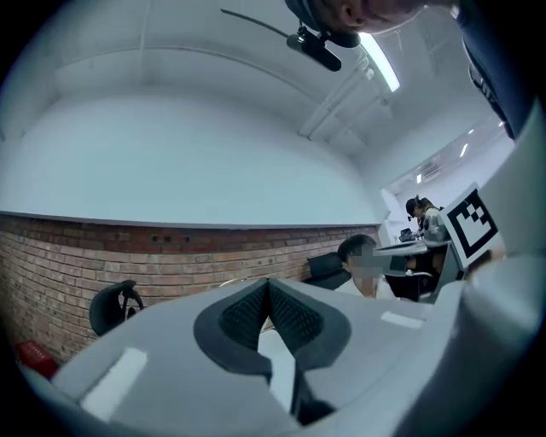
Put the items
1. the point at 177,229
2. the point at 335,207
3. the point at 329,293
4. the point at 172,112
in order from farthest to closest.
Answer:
the point at 335,207, the point at 172,112, the point at 177,229, the point at 329,293

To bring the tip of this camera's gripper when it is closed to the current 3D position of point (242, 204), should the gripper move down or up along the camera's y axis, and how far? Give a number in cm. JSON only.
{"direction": "up", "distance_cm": 12.9}

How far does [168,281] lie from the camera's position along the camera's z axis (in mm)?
545

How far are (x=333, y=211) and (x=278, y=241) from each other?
0.743 m

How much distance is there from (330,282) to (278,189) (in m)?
0.836

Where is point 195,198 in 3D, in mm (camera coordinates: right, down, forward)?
(-419, -101, 659)

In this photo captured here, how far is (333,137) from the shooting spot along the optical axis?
2142 mm

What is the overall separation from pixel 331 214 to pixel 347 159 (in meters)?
2.032

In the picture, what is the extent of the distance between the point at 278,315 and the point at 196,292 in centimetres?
73.4

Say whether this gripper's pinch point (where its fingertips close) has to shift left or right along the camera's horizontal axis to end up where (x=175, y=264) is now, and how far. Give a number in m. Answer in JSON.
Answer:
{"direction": "left", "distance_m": 0.537}

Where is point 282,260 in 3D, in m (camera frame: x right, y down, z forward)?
(0.088, 0.331, 0.932)

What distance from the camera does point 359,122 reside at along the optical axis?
202.3 cm

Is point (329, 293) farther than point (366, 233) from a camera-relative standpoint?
No

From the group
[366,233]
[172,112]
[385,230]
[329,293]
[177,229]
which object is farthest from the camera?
[385,230]

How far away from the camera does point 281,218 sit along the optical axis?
0.904 m

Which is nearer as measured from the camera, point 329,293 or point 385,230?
point 329,293

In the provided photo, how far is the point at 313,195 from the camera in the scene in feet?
3.994

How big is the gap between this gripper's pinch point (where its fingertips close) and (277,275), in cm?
84.0

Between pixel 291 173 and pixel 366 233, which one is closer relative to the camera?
pixel 291 173

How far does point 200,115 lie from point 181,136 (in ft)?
1.206

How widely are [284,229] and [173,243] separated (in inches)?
31.01

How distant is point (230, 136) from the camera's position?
3.189ft

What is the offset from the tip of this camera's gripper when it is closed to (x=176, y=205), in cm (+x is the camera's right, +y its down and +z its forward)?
(-50.7, -11.2, 48.2)

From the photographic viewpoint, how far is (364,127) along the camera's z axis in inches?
84.46

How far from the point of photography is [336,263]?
965 mm

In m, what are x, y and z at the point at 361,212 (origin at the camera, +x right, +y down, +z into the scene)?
(1.362, -0.053, 1.718)

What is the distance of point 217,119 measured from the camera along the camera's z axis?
0.984 metres
